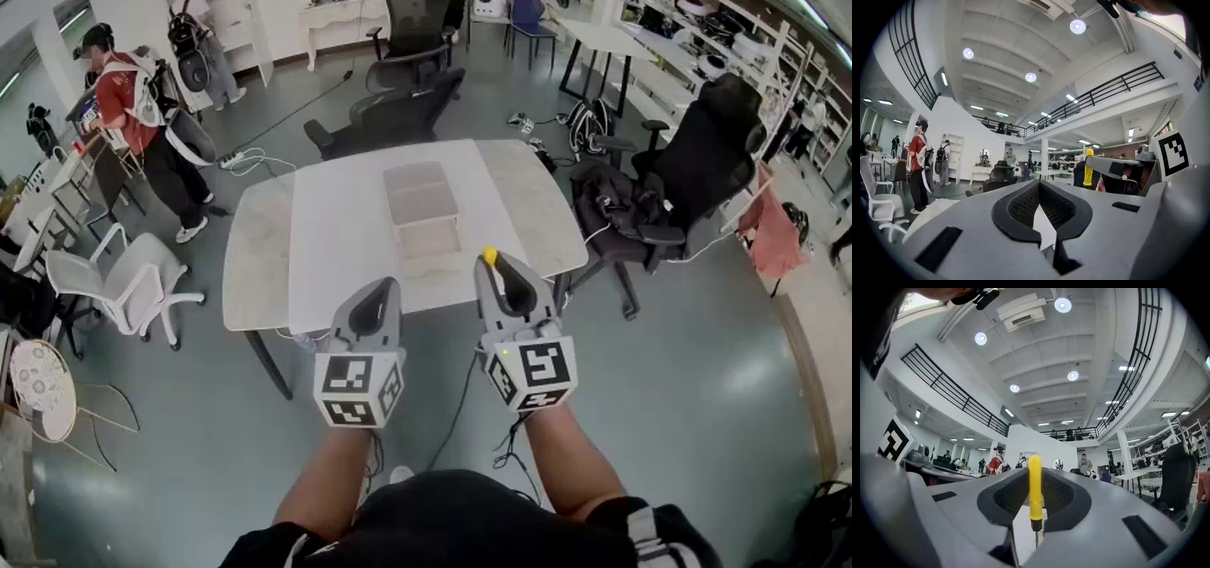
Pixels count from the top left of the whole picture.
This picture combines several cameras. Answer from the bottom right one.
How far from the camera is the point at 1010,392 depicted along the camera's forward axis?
585.8cm

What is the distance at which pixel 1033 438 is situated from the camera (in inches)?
177.15

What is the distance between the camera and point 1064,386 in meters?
5.31

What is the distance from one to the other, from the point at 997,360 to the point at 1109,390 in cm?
750.7

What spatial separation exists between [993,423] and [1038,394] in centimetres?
383.0

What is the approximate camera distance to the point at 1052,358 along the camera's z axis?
3.75 metres

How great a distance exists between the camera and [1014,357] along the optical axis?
372.1 cm

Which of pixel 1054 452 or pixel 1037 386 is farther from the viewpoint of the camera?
pixel 1037 386

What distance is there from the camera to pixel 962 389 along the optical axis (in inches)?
105.62

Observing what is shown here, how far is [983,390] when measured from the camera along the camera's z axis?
3.94 metres

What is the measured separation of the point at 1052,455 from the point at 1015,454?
190.5 cm

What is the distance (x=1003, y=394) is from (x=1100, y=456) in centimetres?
784.6

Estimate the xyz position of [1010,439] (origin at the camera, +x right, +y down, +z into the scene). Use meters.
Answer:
(-1.506, 0.694, 4.981)

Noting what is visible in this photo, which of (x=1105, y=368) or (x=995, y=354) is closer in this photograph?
(x=1105, y=368)

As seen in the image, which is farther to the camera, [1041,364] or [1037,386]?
[1037,386]

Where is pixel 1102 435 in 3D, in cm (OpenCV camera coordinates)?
(351.6, 37.2, 370.2)

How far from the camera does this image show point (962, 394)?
9.316 feet
